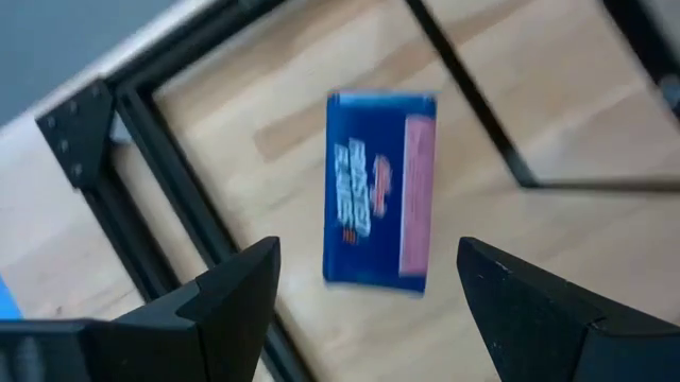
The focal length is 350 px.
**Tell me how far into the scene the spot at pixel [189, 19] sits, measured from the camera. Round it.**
Maybe 24 cm.

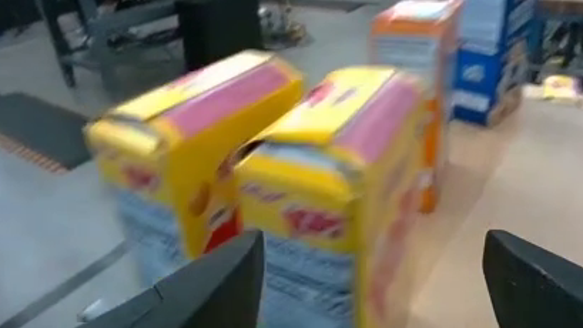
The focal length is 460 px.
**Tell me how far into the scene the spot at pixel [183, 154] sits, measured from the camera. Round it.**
Maybe 14 cm.

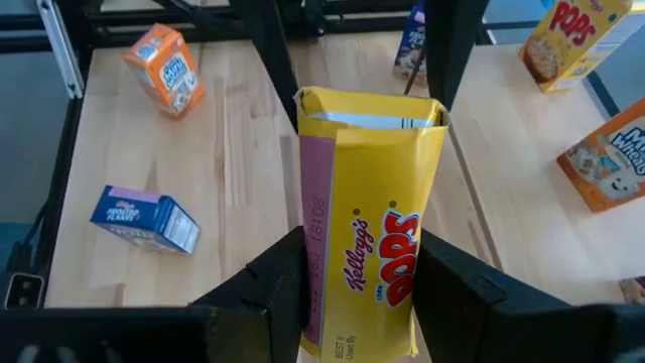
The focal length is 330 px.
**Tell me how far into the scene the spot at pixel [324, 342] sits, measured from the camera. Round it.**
Maybe 9 cm.

